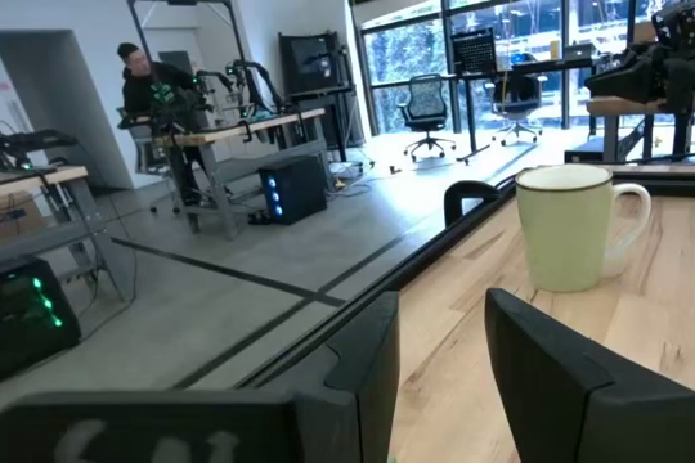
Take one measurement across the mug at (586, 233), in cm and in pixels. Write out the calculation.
True size: about 12.9 cm
Endpoints: (580, 165), (592, 286)
Apparent size = sqrt((592 - 580)^2 + (286 - 165)^2) = 122 px
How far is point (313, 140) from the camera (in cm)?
381.9
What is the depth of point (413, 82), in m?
4.99
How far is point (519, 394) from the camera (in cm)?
8.3
